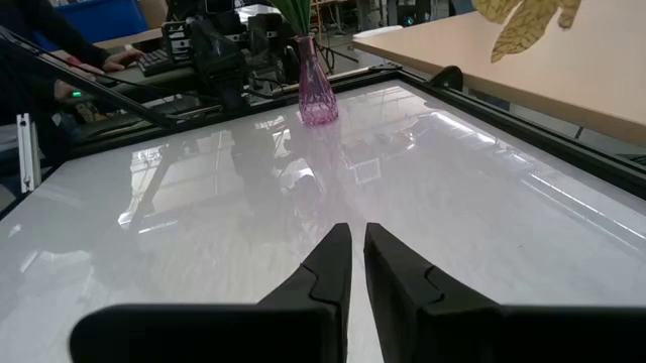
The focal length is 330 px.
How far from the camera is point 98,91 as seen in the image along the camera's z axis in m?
0.61

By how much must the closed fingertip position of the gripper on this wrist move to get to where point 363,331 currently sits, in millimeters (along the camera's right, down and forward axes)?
(16, 88, 125)

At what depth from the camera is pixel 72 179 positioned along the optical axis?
57.5 cm

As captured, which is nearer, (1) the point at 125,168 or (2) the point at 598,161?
(2) the point at 598,161

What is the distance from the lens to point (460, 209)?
0.33m

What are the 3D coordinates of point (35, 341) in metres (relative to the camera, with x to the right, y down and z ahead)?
(-0.251, 0.137, 0.279)

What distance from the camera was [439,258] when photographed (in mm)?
278

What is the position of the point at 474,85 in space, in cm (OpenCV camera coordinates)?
(27.1, -17.9, 59.6)

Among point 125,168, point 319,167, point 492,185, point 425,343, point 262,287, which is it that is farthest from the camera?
point 125,168

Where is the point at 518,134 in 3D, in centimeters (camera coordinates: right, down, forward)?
(25.7, -6.5, 43.5)

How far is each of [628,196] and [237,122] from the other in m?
0.61

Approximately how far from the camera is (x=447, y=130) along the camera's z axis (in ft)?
1.58

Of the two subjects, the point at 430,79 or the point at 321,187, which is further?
the point at 430,79

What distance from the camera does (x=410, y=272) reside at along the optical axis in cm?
7.1

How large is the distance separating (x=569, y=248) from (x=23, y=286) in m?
0.53

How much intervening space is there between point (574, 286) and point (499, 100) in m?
0.41

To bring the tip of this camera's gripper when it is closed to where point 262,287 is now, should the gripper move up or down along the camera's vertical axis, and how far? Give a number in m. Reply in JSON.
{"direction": "down", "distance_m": 0.074}

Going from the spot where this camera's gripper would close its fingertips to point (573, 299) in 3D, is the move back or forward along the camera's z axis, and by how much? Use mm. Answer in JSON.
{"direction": "forward", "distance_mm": 115}

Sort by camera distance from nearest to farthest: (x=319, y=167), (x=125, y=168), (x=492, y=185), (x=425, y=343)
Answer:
1. (x=425, y=343)
2. (x=492, y=185)
3. (x=319, y=167)
4. (x=125, y=168)

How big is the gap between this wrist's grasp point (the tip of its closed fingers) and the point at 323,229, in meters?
0.23

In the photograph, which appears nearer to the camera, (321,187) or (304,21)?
(321,187)

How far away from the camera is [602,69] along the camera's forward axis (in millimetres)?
500

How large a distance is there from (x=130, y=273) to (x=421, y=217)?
0.30m

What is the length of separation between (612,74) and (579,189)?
0.29 m

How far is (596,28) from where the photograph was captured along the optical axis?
2.252 ft

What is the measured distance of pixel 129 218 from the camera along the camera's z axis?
1.404ft

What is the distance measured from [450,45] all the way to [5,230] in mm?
942
